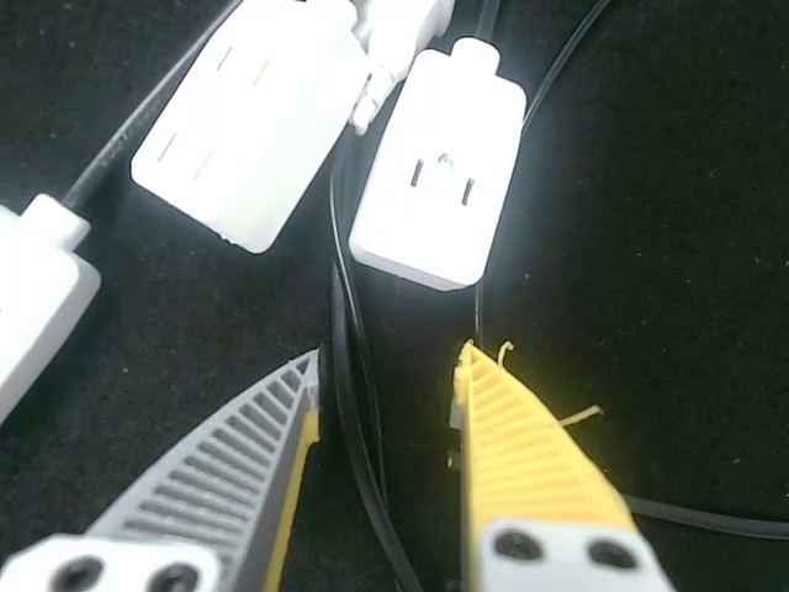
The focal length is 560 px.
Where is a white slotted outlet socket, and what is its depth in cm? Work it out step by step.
Pixel: (438, 173)
Edge pixels: (408, 279), (485, 42)
Apparent size = sqrt((485 - 408)**2 + (279 - 42)**2) = 249 px
Actual size ~ 5.9 cm
Depth = focal length * actual size / apparent size = 560 * 5.9 / 249 = 13.3 cm
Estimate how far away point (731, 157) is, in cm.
16.1
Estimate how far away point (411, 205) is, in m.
0.124
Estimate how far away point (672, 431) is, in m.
0.154
